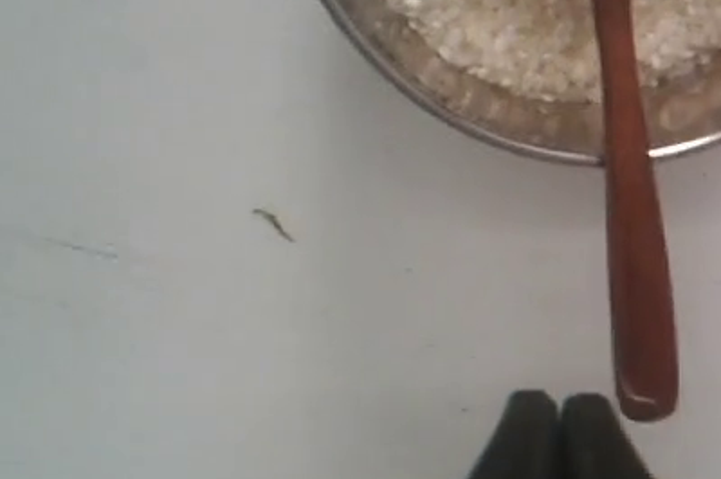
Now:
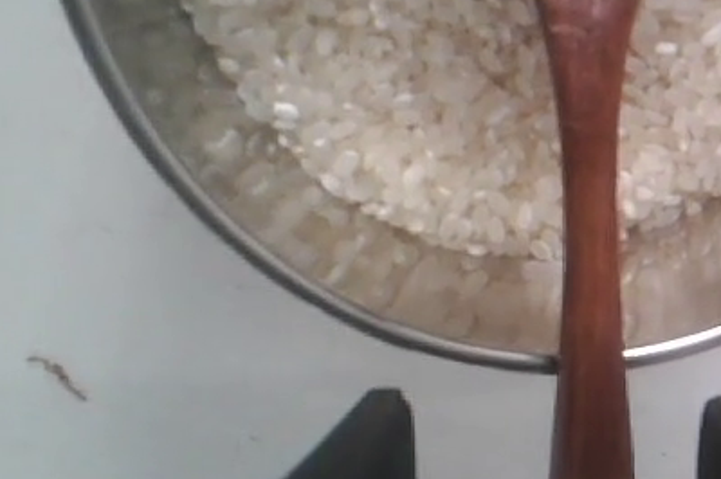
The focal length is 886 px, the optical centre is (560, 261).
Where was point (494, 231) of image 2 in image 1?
[559, 83]
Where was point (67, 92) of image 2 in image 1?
[267, 20]
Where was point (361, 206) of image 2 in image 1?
[467, 69]
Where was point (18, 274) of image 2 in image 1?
[244, 151]
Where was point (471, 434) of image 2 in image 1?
[563, 265]
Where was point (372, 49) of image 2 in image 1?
out of view
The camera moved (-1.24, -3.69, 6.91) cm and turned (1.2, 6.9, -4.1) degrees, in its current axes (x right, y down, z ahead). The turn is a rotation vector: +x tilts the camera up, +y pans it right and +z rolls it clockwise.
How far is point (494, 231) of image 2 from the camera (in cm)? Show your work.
Match in image 1: (559, 83)
Lens distortion: small
With the camera's turn undone = (559, 83) rotated by (-1.2, -6.9, 4.1) degrees = (464, 98)
Shift in y = 98 - 231 = -133 px
Pixels from centre = 98 - 261 = -163 px
Depth = (focal length × move down - pixels from centre × move ahead) / shift = (886 × (-3.69) - (-163) × 6.91) / (-133) = (-3269.34 - (-1126.33)) / (-133) = -2143.01 / (-133) = 16.1 cm
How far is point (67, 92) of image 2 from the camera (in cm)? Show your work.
Match in image 1: (267, 20)
Lens distortion: small
With the camera's turn undone = (267, 20) rotated by (-1.2, -6.9, 4.1) degrees = (164, 4)
Shift in x = 164 - 67 = 97 px
Pixels from centre = 164 - 560 = -396 px
Depth = (focal length × move right - pixels from centre × move ahead) / shift = (886 × (-1.24) - (-396) × 6.91) / 97 = (-1098.64 - (-2736.36)) / 97 = 1637.72 / 97 = 16.9 cm
